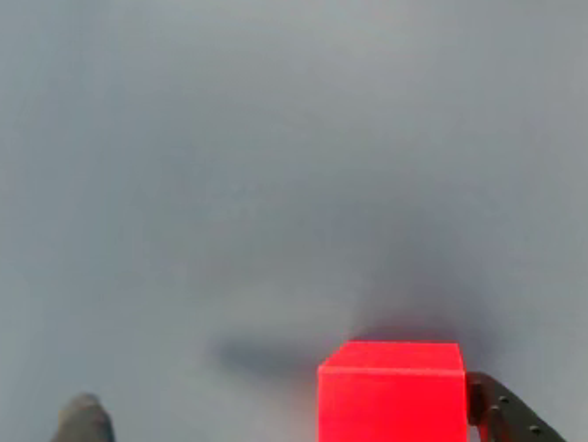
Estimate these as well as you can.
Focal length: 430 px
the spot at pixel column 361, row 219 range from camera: 137 millimeters.
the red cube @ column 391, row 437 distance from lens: 100 millimeters.
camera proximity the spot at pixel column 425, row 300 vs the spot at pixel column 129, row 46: The spot at pixel column 425, row 300.
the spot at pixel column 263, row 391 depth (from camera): 144 millimeters.
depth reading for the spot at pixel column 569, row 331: 122 millimeters.
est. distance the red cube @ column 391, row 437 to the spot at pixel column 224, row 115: 106 millimeters.
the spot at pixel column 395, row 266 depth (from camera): 134 millimeters.
